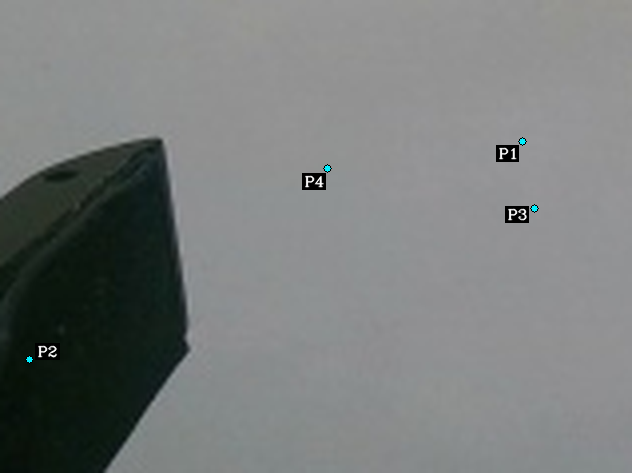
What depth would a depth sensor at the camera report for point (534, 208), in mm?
Depth: 232 mm.
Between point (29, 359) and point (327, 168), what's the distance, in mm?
186 mm
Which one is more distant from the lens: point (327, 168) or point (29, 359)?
That's point (327, 168).
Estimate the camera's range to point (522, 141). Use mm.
Approximately 259 mm.
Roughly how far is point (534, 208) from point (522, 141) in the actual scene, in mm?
roughly 35 mm
